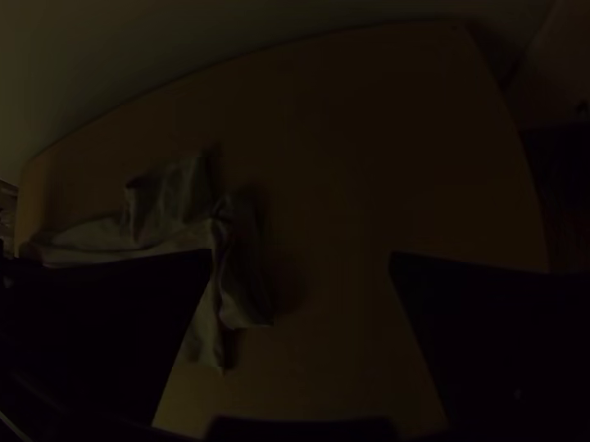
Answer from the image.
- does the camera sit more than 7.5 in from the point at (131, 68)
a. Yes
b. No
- a.
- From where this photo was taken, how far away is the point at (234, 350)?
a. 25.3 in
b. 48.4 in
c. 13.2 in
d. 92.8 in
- c.
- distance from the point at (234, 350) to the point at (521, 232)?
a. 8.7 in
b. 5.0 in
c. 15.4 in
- c.
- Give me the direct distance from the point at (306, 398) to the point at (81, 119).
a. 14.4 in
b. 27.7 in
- b.
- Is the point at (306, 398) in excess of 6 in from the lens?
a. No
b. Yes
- b.
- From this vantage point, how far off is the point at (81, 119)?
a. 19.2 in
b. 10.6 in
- a.
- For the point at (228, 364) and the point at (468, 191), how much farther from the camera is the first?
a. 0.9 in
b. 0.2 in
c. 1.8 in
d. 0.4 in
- c.
